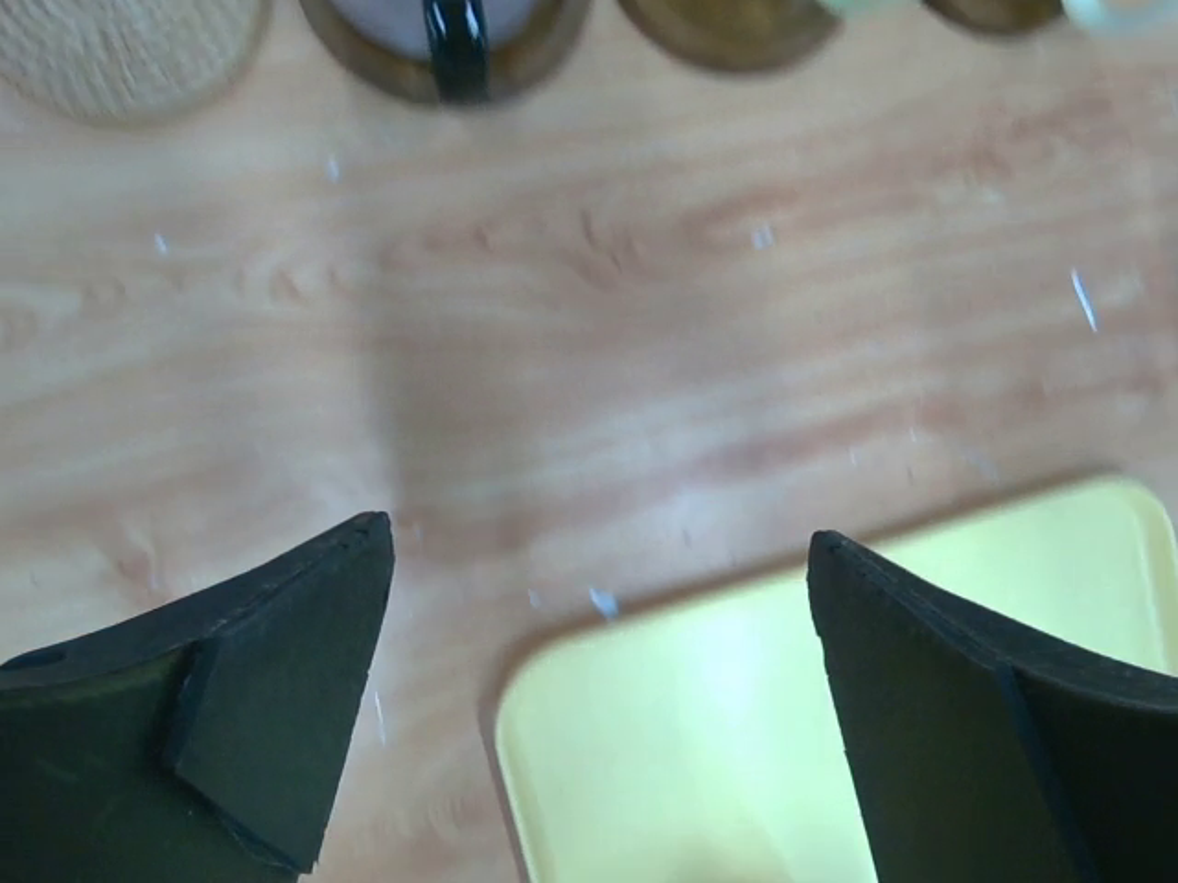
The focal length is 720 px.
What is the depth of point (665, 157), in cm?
28.1
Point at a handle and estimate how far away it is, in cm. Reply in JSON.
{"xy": [455, 45], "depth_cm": 22.8}
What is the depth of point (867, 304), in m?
0.30
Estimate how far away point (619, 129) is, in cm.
27.7
